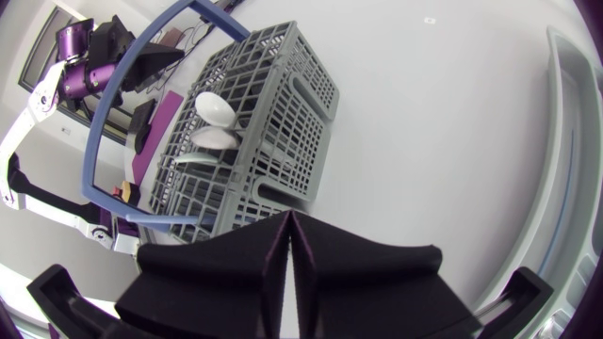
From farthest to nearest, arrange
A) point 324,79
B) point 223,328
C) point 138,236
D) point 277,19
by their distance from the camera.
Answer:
point 277,19, point 138,236, point 324,79, point 223,328

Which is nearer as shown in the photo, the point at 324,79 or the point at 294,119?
the point at 294,119

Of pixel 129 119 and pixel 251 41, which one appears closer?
pixel 251 41

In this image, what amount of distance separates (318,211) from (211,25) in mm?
944

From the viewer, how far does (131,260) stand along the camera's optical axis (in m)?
1.223

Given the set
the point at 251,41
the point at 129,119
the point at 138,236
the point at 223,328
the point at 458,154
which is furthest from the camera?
the point at 129,119

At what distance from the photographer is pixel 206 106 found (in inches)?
5.52

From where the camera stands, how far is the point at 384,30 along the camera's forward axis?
26.6 centimetres

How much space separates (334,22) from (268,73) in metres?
0.273

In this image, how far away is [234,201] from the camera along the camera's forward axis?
0.450 ft

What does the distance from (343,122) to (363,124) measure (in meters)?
0.026

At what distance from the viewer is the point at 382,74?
0.242 m

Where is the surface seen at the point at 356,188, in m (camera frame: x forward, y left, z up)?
(0.211, -0.065, -0.031)

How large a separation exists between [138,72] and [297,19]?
35.0 cm

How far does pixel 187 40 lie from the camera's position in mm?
1006

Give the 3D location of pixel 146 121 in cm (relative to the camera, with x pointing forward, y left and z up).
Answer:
(76.1, 63.3, 16.3)

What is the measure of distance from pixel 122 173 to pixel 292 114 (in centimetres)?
294.4

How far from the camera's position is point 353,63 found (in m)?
0.275

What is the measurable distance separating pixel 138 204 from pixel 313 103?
0.636m

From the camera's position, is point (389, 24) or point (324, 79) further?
point (389, 24)

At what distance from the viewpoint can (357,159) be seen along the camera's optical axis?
0.731ft

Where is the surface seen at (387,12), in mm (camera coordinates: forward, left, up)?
(276, -161, 248)

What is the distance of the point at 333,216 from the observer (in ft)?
0.703
